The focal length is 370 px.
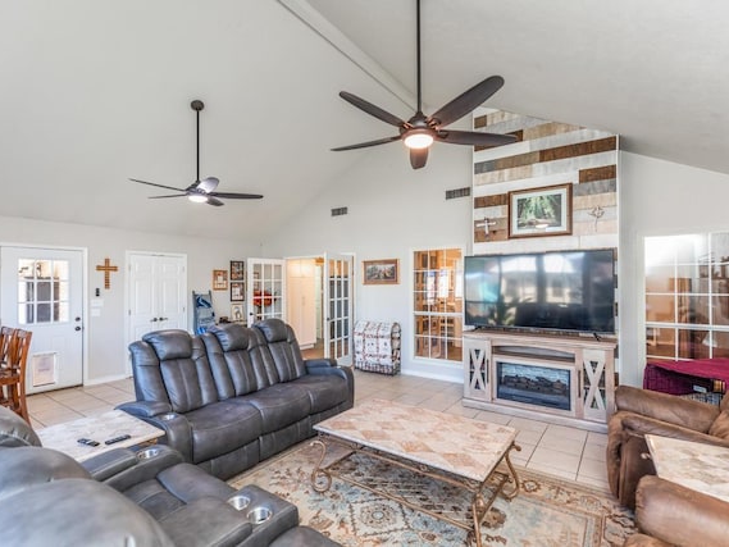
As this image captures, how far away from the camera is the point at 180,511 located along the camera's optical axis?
4.79 feet

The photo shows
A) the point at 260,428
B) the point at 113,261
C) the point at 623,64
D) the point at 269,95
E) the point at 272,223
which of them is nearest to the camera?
the point at 623,64

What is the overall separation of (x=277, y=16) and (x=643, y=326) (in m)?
5.27

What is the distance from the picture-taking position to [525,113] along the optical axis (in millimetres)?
4125

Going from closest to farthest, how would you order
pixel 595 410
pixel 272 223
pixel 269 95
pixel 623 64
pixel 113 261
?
pixel 623 64 → pixel 595 410 → pixel 269 95 → pixel 113 261 → pixel 272 223

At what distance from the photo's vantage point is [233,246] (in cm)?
778

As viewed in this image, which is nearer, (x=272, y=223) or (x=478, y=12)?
(x=478, y=12)

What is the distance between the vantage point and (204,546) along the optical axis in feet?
4.13

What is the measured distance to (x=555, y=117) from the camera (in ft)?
12.8

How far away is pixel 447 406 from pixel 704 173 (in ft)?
12.6

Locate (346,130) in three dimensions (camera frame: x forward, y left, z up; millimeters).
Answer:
(6044, 292, 2318)

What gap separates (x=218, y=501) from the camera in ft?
5.02

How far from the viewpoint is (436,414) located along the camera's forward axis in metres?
3.01

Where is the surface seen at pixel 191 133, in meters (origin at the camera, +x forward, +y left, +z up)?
(4.79, 2.22, 1.79)

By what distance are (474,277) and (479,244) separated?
0.48 meters

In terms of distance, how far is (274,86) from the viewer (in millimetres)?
4584

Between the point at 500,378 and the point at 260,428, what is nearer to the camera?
the point at 260,428

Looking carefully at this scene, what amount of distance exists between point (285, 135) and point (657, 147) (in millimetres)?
4576

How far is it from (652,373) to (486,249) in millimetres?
2174

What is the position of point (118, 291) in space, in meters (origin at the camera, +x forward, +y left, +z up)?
(6.05, 4.00, -0.29)

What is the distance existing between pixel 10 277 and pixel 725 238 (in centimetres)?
877

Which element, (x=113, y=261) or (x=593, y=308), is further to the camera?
(x=113, y=261)

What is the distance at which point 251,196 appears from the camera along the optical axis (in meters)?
4.65
